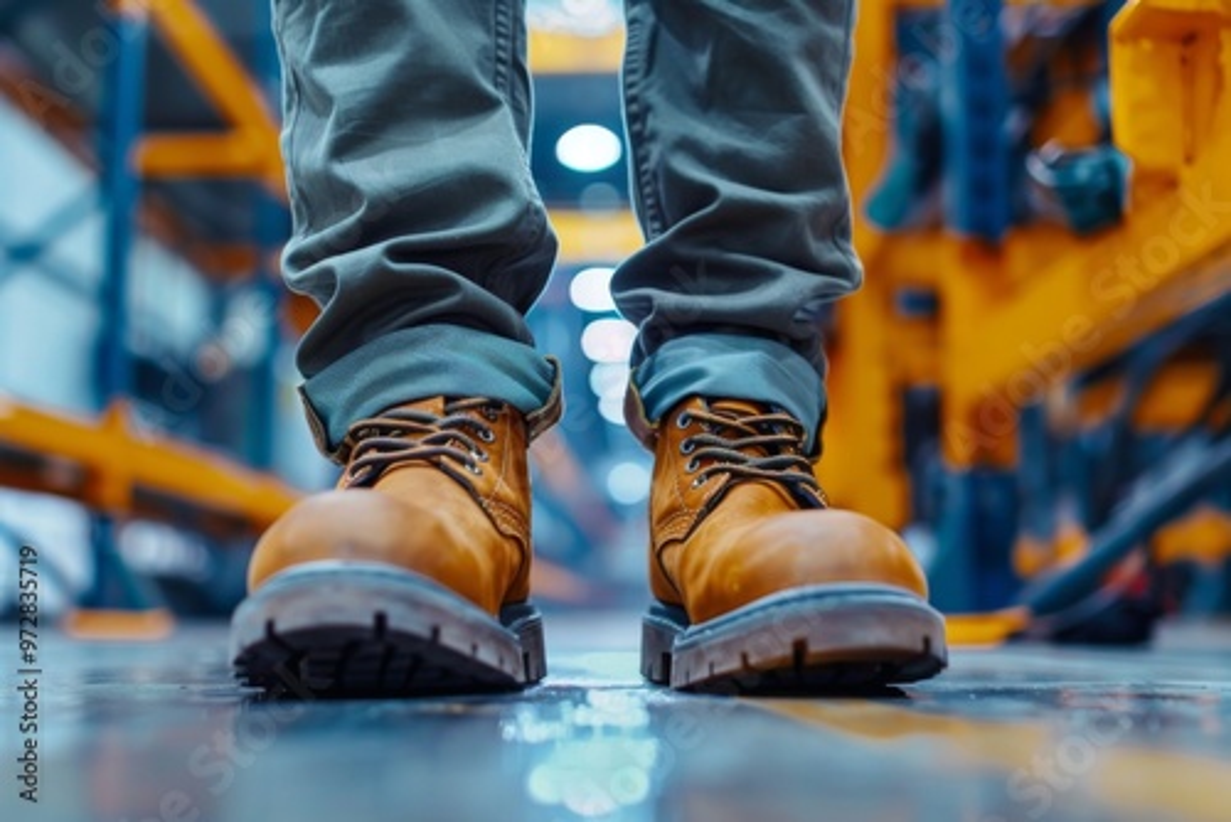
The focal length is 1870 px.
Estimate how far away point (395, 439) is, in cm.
110.2
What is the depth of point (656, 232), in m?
1.290
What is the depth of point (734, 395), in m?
1.166
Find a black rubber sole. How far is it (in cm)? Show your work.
Location: (380, 636)
Edge pixels: (232, 626), (542, 648)
Size in the image = sqrt((542 - 232)^2 + (648 - 626)^2) = 311 px
Physical size ≈ 16.2 cm
Depth = focal length * physical size / size in the image = 1870 * 16.2 / 311 = 97.4 cm
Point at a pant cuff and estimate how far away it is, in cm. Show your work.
Location: (429, 377)
Edge pixels: (301, 392), (557, 365)
Size in the image = sqrt((557 - 301)^2 + (392 - 365)^2) = 257 px
Physical size ≈ 15.7 cm
Depth = focal length * physical size / size in the image = 1870 * 15.7 / 257 = 114.2 cm
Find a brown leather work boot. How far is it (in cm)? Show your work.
Location: (402, 564)
Edge pixels: (276, 692), (528, 434)
Size in the image = sqrt((528 - 276)^2 + (692 - 434)^2) = 361 px
Physical size ≈ 19.4 cm
Depth = focal length * physical size / size in the image = 1870 * 19.4 / 361 = 100.5 cm
